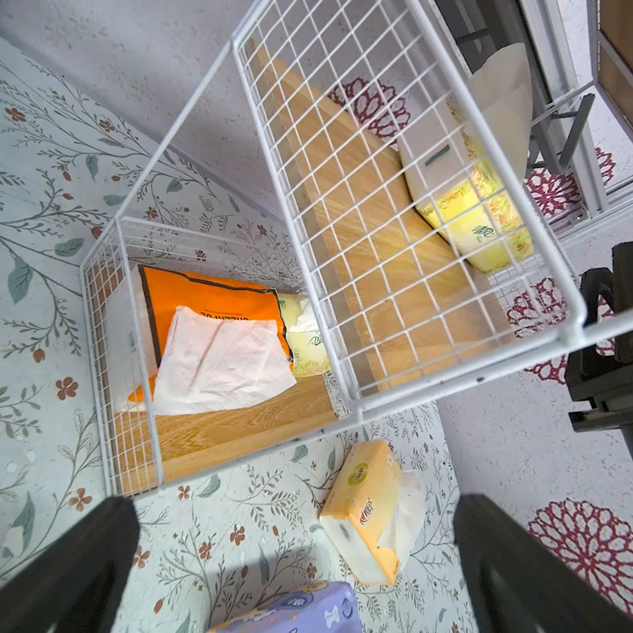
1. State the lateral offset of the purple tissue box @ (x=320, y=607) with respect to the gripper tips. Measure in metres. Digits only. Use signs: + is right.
0.014
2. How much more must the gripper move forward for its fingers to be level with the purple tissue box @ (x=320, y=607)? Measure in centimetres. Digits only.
10.2
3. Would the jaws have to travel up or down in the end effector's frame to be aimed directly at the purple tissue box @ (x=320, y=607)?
down
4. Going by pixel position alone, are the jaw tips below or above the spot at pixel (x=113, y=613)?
above
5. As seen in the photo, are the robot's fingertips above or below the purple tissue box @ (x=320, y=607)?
above
